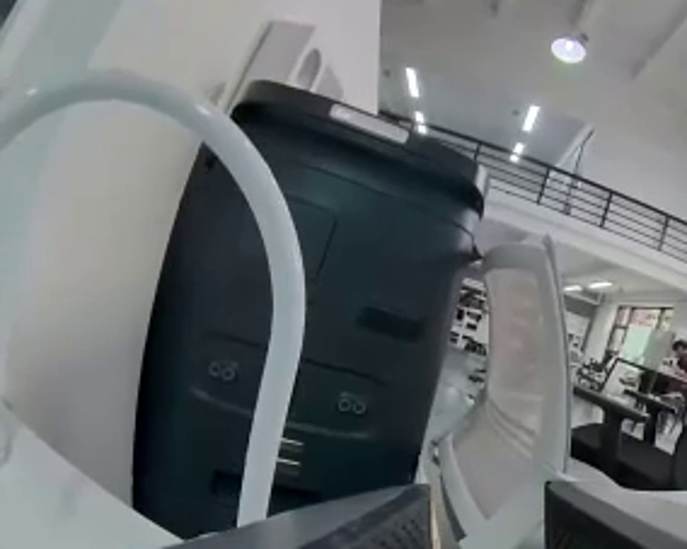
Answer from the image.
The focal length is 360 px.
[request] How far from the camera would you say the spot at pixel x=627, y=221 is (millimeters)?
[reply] The camera is 4499 mm from the spot at pixel x=627, y=221.
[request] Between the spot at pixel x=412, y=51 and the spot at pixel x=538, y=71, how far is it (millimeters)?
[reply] About 2037 mm apart.
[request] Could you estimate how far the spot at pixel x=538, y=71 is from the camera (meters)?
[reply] 4.790 m from the camera.
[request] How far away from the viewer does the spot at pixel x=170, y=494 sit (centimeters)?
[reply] It's roughly 62.8 cm from the lens.
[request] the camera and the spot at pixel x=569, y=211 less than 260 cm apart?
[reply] Nope.
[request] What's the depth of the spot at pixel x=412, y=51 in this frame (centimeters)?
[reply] About 551.6 cm from the camera.
